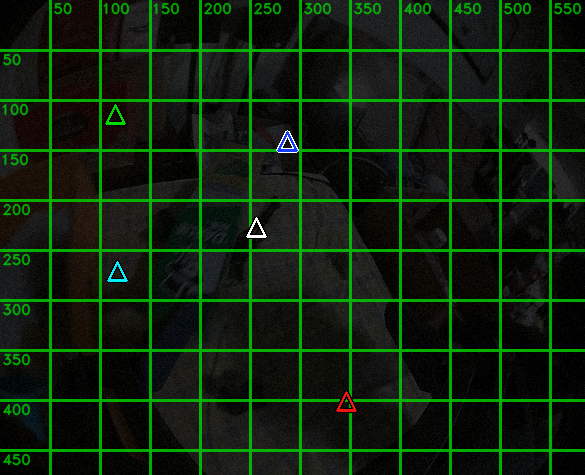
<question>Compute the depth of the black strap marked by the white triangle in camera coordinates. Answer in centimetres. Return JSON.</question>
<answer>{"answer_cm": 25.6}</answer>
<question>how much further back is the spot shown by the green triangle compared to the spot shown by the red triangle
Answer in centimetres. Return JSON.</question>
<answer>{"answer_cm": 14.4}</answer>
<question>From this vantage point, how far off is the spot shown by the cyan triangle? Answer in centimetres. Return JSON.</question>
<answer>{"answer_cm": 17.0}</answer>
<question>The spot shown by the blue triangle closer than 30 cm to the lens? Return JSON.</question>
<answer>{"answer": false}</answer>
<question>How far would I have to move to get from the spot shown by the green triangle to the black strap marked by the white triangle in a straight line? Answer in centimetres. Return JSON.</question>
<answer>{"answer_cm": 43.3}</answer>
